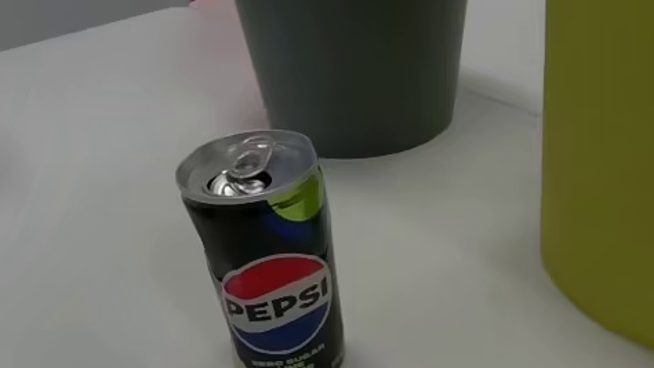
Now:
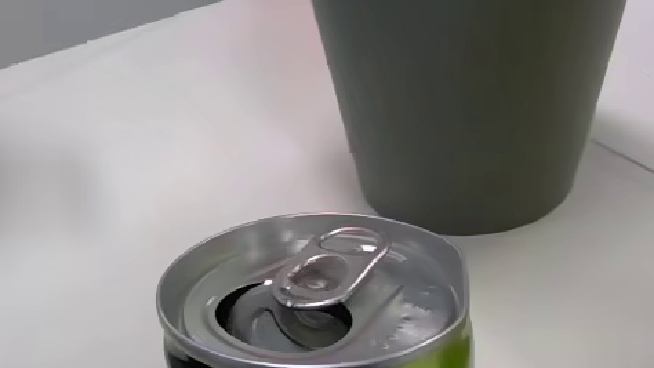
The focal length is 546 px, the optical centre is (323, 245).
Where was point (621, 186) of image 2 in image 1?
[490, 116]
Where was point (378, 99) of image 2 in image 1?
[286, 33]
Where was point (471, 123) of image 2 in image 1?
[364, 46]
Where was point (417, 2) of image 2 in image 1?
out of view
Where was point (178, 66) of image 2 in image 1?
[86, 68]
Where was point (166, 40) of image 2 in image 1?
[70, 50]
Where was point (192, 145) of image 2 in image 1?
[110, 122]
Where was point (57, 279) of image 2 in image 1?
out of view
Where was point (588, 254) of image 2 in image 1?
[469, 158]
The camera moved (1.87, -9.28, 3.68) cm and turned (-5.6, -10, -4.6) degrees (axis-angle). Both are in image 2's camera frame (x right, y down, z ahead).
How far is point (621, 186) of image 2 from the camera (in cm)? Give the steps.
Match in image 1: (490, 116)
Lens distortion: small
Corrected for the turn = (490, 116) rotated by (5.6, 10, 4.6) degrees = (622, 65)
Shift in y = 65 - 186 = -121 px
Pixels from centre = 65 - 245 = -180 px
Depth = (focal length × move down - pixels from centre × move ahead) / shift = (546 × (-9.28) - (-180) × 3.68) / (-121) = (-5066.88 - (-662.4)) / (-121) = -4404.48 / (-121) = 36.4 cm
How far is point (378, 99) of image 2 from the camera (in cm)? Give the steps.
Match in image 1: (286, 33)
Lens distortion: small
Corrected for the turn = (286, 33) rotated by (5.6, 10, 4.6) degrees = (402, -31)
Shift in y = -31 - 99 = -130 px
Pixels from centre = -31 - 245 = -276 px
Depth = (focal length × move down - pixels from centre × move ahead) / shift = (546 × (-9.28) - (-276) × 3.68) / (-130) = (-5066.88 - (-1015.68)) / (-130) = -4051.2 / (-130) = 31.2 cm
